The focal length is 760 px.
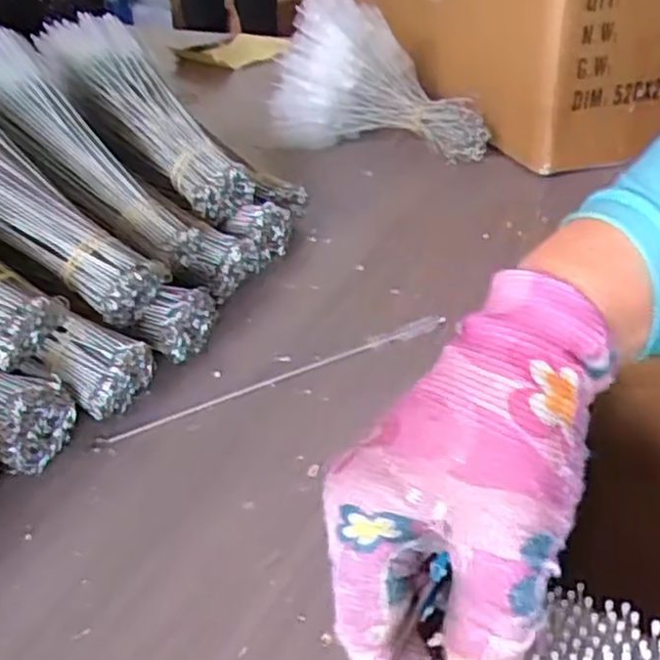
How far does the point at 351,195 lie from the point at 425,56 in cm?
58.7

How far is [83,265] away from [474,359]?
0.289 meters

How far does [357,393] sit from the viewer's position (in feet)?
1.470

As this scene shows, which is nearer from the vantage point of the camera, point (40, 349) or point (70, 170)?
point (40, 349)

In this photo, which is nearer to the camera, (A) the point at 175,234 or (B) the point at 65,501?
(B) the point at 65,501

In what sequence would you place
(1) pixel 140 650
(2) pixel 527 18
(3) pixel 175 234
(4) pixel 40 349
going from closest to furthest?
(1) pixel 140 650 → (4) pixel 40 349 → (3) pixel 175 234 → (2) pixel 527 18

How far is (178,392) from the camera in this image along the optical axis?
0.457 metres

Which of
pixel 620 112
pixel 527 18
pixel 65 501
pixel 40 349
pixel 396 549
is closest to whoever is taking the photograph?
pixel 396 549

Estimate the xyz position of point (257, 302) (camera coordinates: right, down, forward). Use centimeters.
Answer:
(-5.2, -2.0, 54.7)

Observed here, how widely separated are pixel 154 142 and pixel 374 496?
0.444 meters

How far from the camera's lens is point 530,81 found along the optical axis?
4.023ft

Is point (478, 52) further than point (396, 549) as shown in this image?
Yes

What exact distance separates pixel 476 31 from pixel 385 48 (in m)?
0.381

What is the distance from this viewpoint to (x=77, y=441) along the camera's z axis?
1.367ft

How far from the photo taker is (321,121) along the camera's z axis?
30.93 inches

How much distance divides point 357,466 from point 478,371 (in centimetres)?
4.7

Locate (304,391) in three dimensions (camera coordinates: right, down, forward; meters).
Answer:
(-0.015, 0.037, 0.458)

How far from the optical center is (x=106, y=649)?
31.1 cm

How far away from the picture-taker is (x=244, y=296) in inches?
22.01

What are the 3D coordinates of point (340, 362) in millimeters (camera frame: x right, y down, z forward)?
(7, 20, 473)

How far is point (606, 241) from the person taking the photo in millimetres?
249

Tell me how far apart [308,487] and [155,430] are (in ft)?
0.321

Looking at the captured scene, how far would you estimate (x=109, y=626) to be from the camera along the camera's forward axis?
12.64 inches
